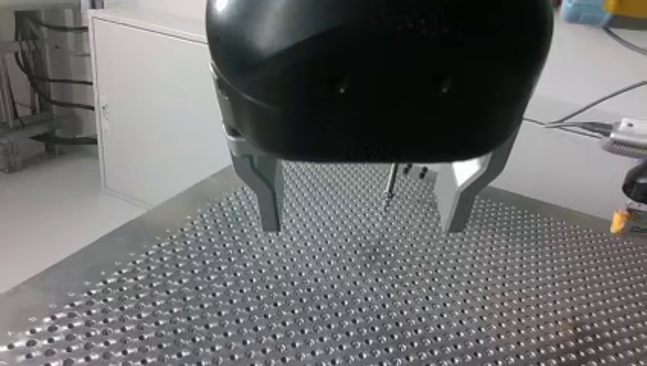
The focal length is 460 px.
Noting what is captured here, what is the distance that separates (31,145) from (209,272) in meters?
1.927

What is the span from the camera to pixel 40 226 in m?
1.649

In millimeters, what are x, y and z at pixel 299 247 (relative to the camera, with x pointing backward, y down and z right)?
(-572, 62, -36)

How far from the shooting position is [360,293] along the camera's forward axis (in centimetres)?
51.1

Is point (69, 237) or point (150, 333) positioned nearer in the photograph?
point (150, 333)

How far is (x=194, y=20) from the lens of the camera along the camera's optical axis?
5.451ft

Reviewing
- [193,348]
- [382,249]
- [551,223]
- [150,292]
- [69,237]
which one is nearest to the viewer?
[193,348]

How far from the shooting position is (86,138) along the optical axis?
2068 millimetres

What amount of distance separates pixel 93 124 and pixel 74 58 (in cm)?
28.2

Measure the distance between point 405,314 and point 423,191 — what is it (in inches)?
12.91

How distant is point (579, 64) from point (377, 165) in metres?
0.723

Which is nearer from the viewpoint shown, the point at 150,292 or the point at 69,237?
the point at 150,292

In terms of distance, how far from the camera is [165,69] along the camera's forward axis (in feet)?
5.130

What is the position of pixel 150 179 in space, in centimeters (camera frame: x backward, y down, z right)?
(-178.1, -7.0, -68.4)

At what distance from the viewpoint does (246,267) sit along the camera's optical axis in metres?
0.523

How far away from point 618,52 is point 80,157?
210.9cm

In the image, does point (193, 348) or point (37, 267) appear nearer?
point (193, 348)

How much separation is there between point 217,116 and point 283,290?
1.177 meters

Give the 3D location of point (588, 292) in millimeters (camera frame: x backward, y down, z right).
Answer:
(-583, 118, 325)

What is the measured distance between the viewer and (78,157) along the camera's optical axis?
212.9 cm

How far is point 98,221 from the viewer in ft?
5.648

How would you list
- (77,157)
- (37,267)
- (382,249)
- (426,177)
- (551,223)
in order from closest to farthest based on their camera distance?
(382,249) → (551,223) → (426,177) → (37,267) → (77,157)

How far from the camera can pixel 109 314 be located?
0.428 metres
